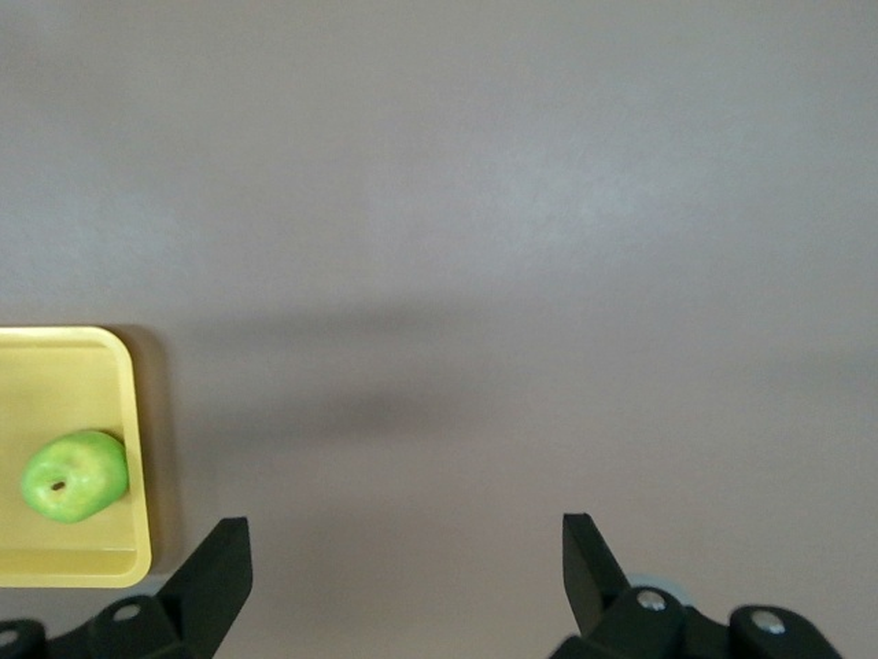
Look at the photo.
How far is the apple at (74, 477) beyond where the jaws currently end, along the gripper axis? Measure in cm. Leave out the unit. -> 29.6
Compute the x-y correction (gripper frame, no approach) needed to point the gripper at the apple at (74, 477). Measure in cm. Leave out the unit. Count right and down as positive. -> (-31.3, 10.4)
